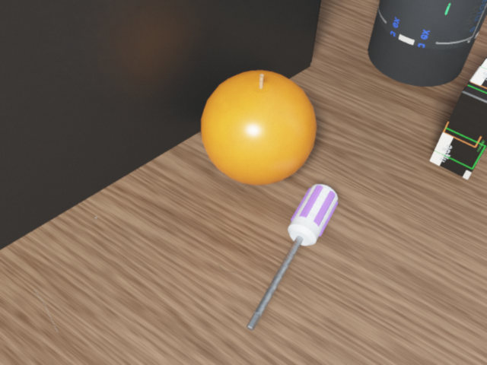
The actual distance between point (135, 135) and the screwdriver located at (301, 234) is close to 5 inches.
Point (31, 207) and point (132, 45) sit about 5 inches from each other.
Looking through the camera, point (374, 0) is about 21 inches away.
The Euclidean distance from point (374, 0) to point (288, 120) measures 11 inches.
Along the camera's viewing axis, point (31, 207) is 13 inches out.
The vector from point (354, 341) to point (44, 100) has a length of 9 inches.
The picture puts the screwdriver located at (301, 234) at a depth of 13 inches.
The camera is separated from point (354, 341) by 12 inches.
